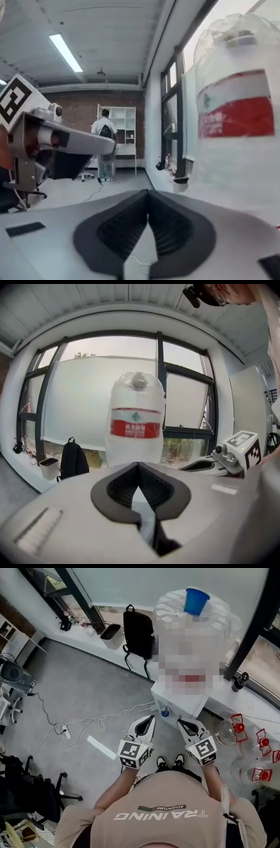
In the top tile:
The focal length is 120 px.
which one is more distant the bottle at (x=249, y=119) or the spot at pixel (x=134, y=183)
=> That's the spot at pixel (x=134, y=183).
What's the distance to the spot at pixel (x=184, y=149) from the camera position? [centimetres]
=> The spot at pixel (x=184, y=149) sits about 167.3 centimetres away.
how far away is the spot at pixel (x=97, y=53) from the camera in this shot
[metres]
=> Estimated at 2.229 metres.
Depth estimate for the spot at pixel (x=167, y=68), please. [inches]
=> Roughly 92.0 inches.
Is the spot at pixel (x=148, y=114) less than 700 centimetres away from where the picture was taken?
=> Yes.
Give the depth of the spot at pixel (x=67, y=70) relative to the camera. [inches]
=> The camera is 111.5 inches from the spot at pixel (x=67, y=70).
